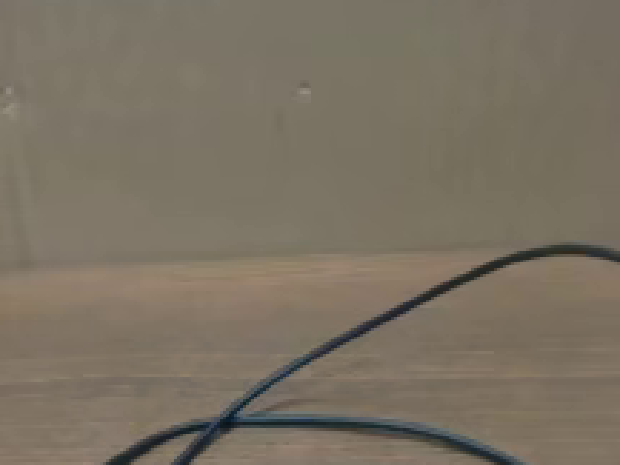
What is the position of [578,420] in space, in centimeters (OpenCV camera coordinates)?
(12.6, 9.0, 45.1)

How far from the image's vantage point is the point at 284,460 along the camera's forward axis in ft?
1.388

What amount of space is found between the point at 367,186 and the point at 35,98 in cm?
22.5

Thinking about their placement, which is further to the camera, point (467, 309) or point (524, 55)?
point (524, 55)

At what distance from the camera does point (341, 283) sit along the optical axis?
59.4 cm

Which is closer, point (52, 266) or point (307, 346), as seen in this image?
point (307, 346)

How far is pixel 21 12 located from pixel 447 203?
0.992 feet

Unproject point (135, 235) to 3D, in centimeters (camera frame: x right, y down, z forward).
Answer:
(-12.1, 0.2, 63.3)

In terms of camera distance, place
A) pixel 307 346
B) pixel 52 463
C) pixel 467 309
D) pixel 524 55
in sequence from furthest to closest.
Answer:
pixel 524 55 > pixel 467 309 > pixel 307 346 > pixel 52 463

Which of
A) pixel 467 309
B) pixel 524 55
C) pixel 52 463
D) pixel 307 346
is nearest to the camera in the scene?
pixel 52 463

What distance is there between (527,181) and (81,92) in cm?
29.7

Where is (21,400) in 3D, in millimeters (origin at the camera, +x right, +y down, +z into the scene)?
(-153, 89, 473)

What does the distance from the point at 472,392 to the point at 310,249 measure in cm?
20.0

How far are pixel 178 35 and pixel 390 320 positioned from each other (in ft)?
0.726

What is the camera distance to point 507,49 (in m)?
0.597

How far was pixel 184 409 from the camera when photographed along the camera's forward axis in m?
0.462

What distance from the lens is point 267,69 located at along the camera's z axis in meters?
0.596

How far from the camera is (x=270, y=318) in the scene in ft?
1.819

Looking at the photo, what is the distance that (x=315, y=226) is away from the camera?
637mm

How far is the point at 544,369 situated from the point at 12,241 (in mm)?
362

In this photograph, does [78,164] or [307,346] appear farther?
[78,164]

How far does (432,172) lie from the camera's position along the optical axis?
625mm

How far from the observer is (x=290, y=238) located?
0.639 meters
